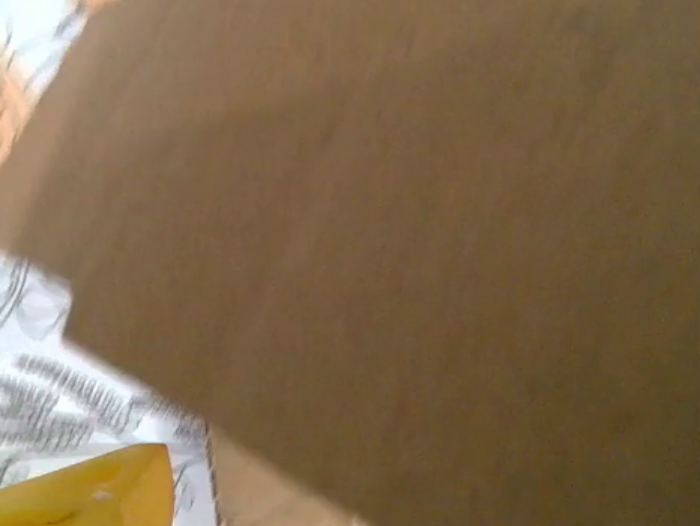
Operator: Which one is more distant from the lens: the spot at 168,513 or the spot at 29,286?
A. the spot at 168,513 B. the spot at 29,286
Robot: B. the spot at 29,286
Operator: Which one is more distant from the lens: the spot at 116,501 or the spot at 0,361?
A. the spot at 116,501 B. the spot at 0,361
Robot: B. the spot at 0,361
Operator: Say the depth of the spot at 11,154.
A. 114 millimetres B. 172 millimetres C. 50 millimetres D. 76 millimetres
Robot: A. 114 millimetres
Operator: Find the distance between the spot at 54,356 and the camera.
A. 27 millimetres B. 72 millimetres C. 44 millimetres D. 115 millimetres
Robot: D. 115 millimetres
Operator: Estimate how far from the lens the spot at 6,352 is.
A. 109 millimetres B. 179 millimetres
Robot: A. 109 millimetres
Operator: What distance separates the spot at 116,501 from the spot at 168,513?
A. 39 millimetres B. 24 millimetres
Robot: B. 24 millimetres
